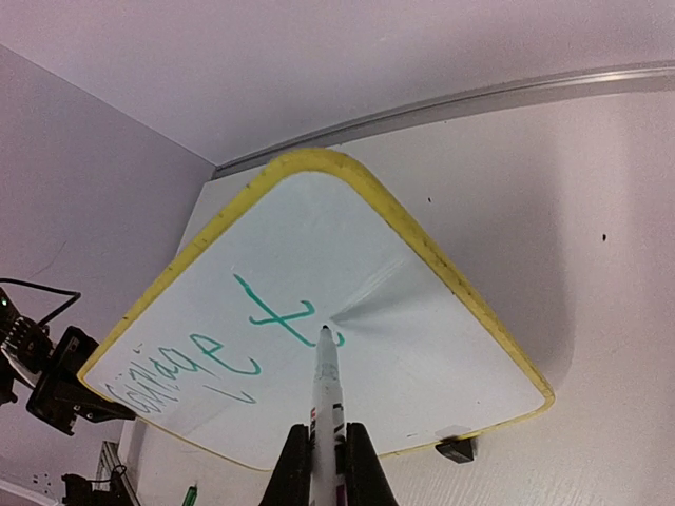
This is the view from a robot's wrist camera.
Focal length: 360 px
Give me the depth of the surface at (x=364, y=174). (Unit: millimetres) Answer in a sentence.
The distance from the camera to the surface at (x=364, y=174) is 100 mm.
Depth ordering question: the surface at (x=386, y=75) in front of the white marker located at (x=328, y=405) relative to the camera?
Nope
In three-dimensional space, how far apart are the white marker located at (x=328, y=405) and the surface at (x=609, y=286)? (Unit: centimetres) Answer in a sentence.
Between the white marker located at (x=328, y=405) and the surface at (x=609, y=286), the distance is 22 cm.
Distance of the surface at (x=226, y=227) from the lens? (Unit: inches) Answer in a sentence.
The range from the camera to the surface at (x=226, y=227) is 5 in.
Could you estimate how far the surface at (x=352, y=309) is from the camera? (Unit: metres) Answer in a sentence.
From the lens, the surface at (x=352, y=309) is about 0.14 m away.
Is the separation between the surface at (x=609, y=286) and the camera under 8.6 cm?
Nope
